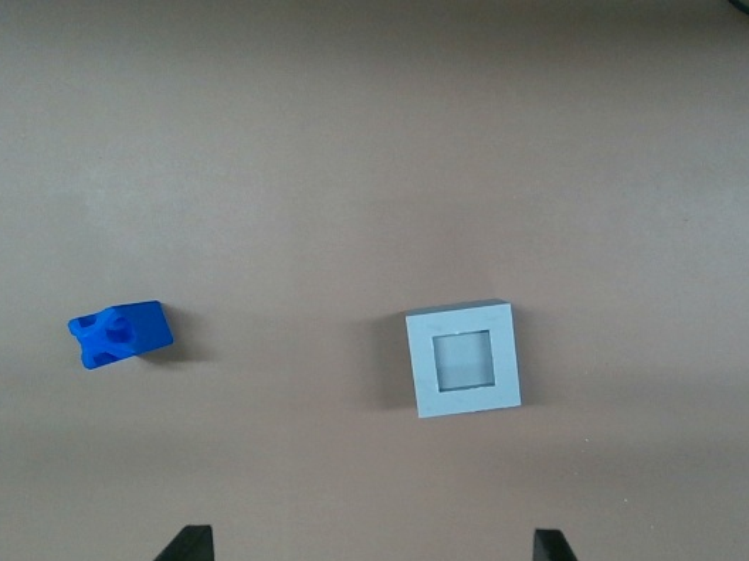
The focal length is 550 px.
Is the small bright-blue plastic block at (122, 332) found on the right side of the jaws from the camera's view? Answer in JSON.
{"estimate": false}
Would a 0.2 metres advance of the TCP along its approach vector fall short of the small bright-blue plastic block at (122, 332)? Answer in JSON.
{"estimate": true}
